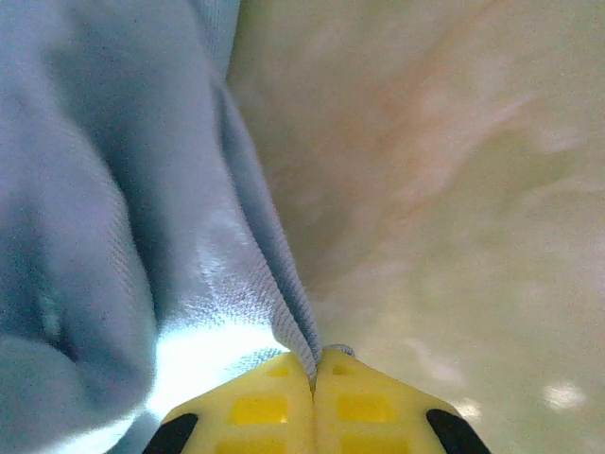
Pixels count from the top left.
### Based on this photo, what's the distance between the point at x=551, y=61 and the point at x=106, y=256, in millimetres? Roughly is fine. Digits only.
166

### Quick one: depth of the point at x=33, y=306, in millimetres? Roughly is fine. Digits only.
138

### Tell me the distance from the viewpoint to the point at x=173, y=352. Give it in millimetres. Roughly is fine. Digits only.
122

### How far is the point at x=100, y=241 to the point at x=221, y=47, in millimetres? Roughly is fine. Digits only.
89

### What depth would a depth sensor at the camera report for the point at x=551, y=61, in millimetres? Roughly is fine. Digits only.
126

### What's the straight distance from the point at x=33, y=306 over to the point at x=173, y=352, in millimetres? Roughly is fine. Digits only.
63

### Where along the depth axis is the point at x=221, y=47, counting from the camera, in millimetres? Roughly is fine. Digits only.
149

